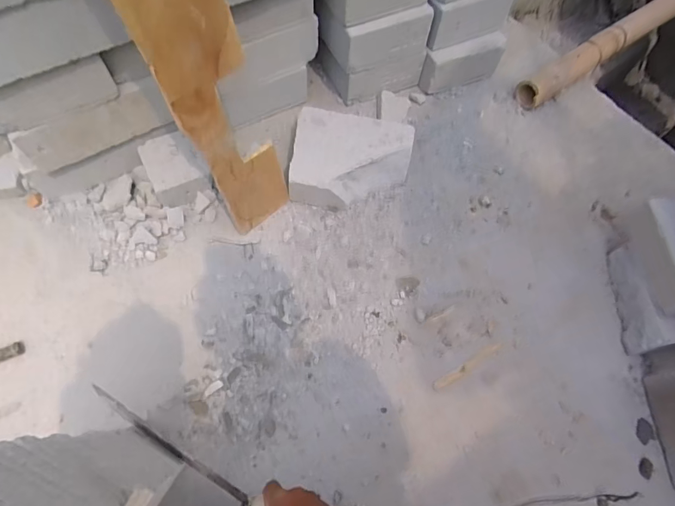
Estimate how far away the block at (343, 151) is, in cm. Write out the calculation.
Edges: (292, 153), (407, 173)
True size ≈ 24.7 cm
Apparent size = √((407 - 292)² + (173 - 153)²) = 117 px
Focal length ≈ 420 px
Depth = focal length × true size / apparent size = 420 × 24.7 / 117 = 88.7 cm
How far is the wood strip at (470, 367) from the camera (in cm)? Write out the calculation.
Edges: (434, 389), (500, 344)
True size ≈ 14.5 cm
Apparent size = √((500 - 434)² + (389 - 344)²) = 80 px
Depth = focal length × true size / apparent size = 420 × 14.5 / 80 = 76.1 cm
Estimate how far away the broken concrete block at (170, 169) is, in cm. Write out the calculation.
Edges: (161, 135), (191, 202)
True size ≈ 14.9 cm
Apparent size = √((191 - 161)² + (202 - 135)²) = 73 px
Depth = focal length × true size / apparent size = 420 × 14.9 / 73 = 85.7 cm
